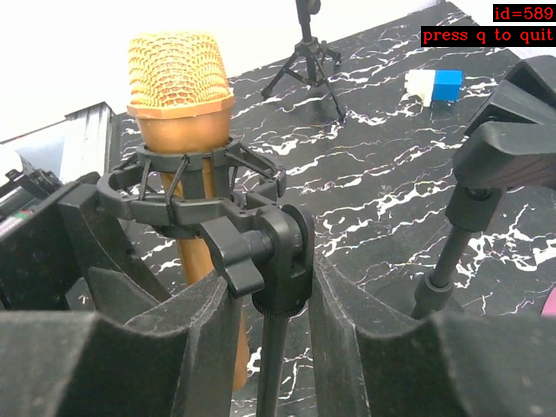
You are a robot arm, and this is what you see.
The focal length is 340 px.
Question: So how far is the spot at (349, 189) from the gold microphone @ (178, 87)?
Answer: around 37.1 cm

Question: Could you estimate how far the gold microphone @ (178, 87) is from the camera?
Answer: around 14.3 cm

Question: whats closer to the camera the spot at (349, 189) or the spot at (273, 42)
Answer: the spot at (349, 189)

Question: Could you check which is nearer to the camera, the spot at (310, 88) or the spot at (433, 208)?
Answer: the spot at (433, 208)

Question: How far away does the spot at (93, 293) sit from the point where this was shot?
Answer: around 18.9 cm

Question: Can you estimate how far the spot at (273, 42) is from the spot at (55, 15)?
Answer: around 39.3 cm

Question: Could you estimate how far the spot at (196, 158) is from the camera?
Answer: around 15.0 cm

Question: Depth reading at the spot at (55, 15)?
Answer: around 57.3 cm

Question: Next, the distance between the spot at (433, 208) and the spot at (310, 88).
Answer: around 31.8 cm

